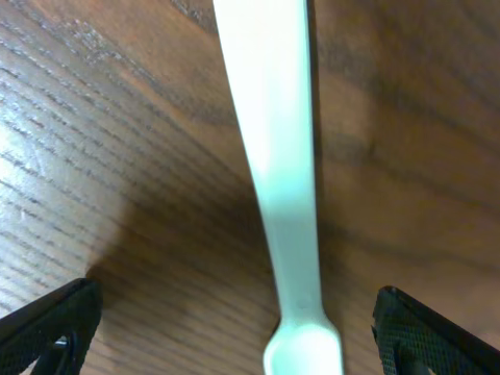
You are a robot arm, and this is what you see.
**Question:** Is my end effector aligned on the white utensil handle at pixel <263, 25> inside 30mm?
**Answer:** no

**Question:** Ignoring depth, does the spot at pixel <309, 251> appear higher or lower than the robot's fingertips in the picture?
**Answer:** higher

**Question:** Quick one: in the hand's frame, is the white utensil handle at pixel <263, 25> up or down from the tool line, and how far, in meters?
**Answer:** 0.07 up

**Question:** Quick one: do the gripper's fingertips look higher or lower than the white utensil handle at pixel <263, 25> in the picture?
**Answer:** lower

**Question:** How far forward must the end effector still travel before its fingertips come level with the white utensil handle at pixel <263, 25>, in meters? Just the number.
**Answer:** 0.02

